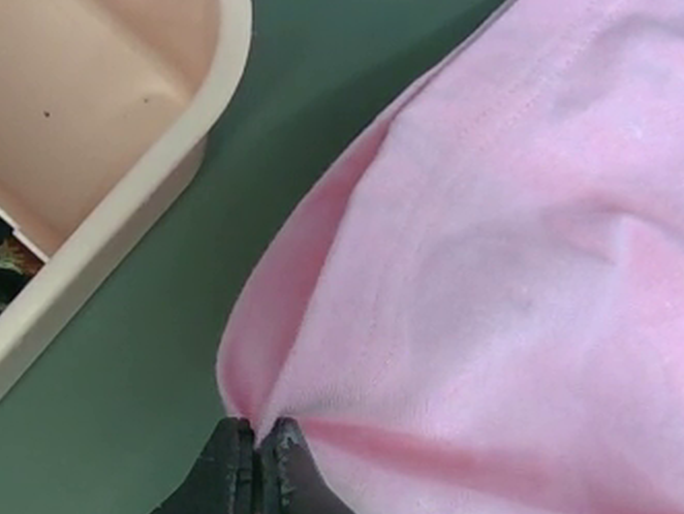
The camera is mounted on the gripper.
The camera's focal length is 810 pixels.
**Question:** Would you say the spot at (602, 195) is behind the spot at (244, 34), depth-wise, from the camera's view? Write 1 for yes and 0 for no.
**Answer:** 1

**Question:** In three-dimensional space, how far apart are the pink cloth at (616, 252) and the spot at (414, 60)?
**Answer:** roughly 75 mm

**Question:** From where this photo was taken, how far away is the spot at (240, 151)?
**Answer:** I'd say 223 mm.

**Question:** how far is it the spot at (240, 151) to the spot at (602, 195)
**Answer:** It comes to 98 mm.

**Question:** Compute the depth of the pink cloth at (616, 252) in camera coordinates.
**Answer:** That's 222 mm.

